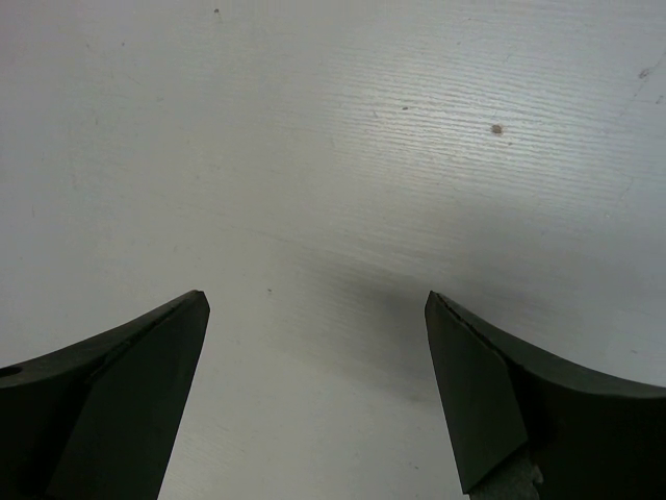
Determine whether the surface at (524,215) is located at a distance greater than 5 inches from the camera. True or false? -> True.
Straight-line distance, the surface at (467,119) to the surface at (281,23)? [inches] Round it. Leave out the unit. -> 5
Roughly how far is the surface at (197,464) from the surface at (441,204) in the actual scene? [inches] Round it. Leave out the unit. -> 12
Quick one: the surface at (637,54) nearer the lens than the surface at (197,464)? True or false? -> True.
Under 20 inches from the camera, the surface at (441,204)? True or false? -> True.
